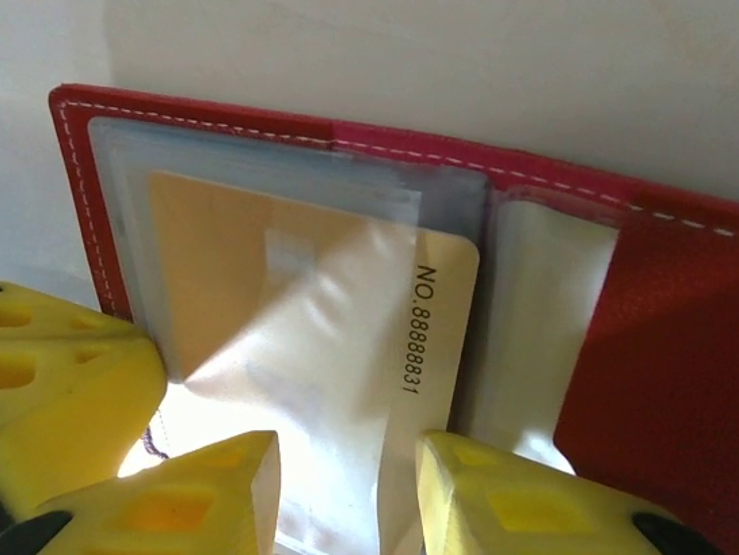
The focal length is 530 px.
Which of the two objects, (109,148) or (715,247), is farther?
(109,148)

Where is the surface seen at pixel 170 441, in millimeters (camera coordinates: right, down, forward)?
(-50, 41, 133)

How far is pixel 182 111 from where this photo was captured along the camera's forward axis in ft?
0.290

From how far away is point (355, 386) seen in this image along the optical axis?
0.093 meters

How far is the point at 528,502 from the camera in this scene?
7.3 cm

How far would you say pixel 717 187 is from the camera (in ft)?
0.212

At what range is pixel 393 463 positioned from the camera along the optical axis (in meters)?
0.101

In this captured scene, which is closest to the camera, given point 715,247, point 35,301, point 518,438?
point 715,247

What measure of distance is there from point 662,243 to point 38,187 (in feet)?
0.432

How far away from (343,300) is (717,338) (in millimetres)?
51

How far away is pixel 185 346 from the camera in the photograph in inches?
4.25

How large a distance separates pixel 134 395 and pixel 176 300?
0.022 m

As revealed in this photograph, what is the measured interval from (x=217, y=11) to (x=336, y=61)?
0.073 ft

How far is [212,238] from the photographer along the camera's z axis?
0.296ft

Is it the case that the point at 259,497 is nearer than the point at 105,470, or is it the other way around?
the point at 259,497

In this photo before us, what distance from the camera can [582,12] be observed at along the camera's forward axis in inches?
2.43

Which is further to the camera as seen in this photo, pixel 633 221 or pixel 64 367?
pixel 64 367

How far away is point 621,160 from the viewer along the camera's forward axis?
68 mm

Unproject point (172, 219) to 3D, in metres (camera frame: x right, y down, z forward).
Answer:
(-0.035, -0.010, 0.092)

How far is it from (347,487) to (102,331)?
0.198 ft

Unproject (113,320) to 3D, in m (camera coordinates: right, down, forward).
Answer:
(-0.055, 0.009, 0.113)

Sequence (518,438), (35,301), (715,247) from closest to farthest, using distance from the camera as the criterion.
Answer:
1. (715,247)
2. (518,438)
3. (35,301)
